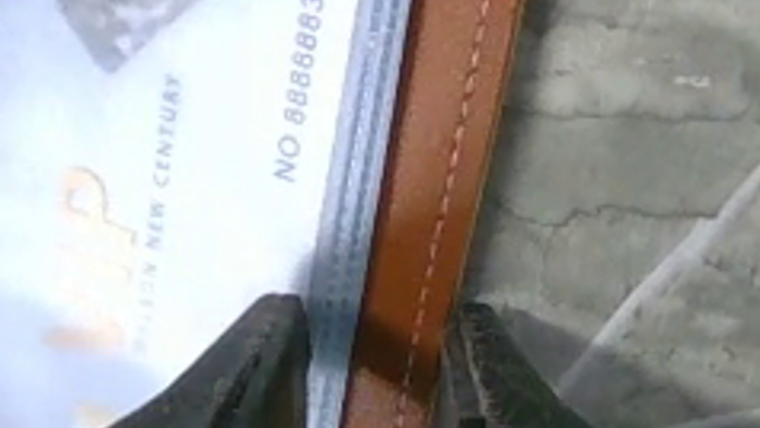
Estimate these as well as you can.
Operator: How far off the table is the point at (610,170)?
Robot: 0 mm
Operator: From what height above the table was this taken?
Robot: 135 mm
